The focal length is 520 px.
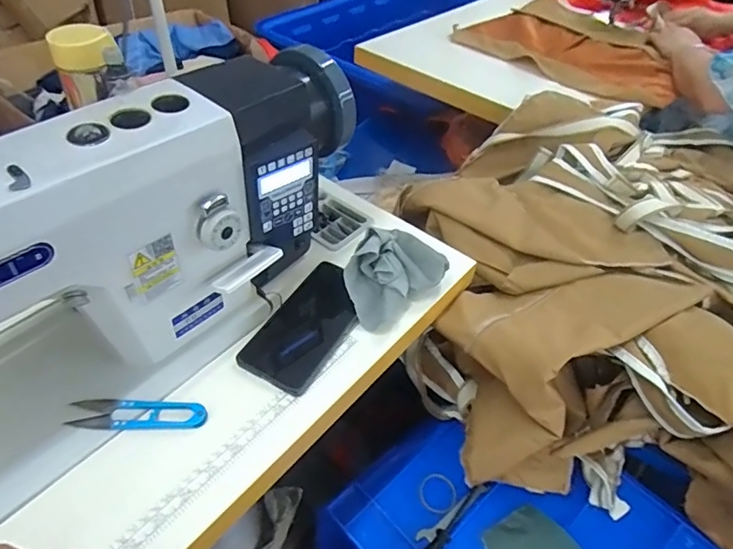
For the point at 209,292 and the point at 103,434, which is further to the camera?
the point at 209,292

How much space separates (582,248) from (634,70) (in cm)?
58.2

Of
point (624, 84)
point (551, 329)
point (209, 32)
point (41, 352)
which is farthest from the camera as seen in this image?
point (209, 32)

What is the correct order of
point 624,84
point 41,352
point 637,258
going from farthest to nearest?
point 624,84 → point 637,258 → point 41,352

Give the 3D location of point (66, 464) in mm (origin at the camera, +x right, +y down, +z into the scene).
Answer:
(-250, 158, 424)

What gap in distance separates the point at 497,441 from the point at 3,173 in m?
0.567

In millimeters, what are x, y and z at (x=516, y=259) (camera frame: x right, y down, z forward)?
(202, -21, 700)

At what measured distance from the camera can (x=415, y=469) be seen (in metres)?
0.714

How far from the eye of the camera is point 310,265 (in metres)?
0.597

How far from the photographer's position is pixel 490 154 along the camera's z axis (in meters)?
0.885

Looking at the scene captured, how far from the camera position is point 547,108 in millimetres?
863

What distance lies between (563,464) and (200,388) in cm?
47.0

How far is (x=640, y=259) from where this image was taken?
66.4 centimetres

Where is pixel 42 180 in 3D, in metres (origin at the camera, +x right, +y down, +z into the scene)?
(-0.215, -0.062, 0.338)

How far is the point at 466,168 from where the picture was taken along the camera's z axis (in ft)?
2.947

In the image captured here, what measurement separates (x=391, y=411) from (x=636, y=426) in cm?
58.6

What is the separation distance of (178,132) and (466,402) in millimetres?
501

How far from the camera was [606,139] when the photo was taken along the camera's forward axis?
0.822 metres

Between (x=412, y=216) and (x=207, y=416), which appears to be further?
(x=412, y=216)

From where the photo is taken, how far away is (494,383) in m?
0.662

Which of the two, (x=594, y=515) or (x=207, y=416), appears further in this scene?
(x=594, y=515)

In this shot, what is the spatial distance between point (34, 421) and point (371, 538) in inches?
16.09

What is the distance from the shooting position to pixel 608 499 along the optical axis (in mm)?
673
